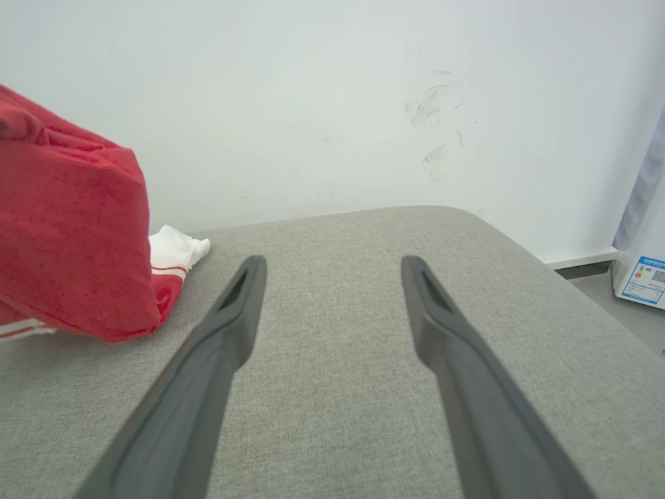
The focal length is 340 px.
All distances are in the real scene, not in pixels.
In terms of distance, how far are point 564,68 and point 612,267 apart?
0.562 meters

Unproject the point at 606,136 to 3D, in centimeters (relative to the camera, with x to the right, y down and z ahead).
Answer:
(59.2, -24.5, 71.3)

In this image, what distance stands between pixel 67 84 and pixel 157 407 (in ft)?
2.076

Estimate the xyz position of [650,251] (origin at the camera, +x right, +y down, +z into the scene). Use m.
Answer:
(0.686, 0.004, 0.711)

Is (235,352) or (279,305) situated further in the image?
(279,305)

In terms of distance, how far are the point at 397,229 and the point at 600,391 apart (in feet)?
0.856

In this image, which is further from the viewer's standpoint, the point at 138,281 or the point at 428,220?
the point at 428,220

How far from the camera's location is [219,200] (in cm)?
62.0

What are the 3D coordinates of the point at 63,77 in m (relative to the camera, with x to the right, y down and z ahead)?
(-0.406, -0.259, 0.488)

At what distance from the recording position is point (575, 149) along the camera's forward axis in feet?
2.343

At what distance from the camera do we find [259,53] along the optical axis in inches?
20.61

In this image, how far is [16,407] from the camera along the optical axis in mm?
222

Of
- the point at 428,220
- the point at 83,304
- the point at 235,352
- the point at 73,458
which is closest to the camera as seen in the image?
the point at 235,352

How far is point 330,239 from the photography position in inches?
16.22

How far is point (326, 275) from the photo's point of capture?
13.48 inches

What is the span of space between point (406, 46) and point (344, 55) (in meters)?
0.107

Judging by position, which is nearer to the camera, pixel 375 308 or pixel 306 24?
pixel 375 308

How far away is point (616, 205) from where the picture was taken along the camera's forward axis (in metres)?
0.817

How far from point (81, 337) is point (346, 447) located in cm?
23.5

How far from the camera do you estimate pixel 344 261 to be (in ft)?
1.200

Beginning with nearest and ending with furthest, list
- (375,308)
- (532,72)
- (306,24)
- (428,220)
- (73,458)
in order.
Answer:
1. (73,458)
2. (375,308)
3. (428,220)
4. (306,24)
5. (532,72)

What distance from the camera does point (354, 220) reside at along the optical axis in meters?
0.465

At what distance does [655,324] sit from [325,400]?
2.961 ft
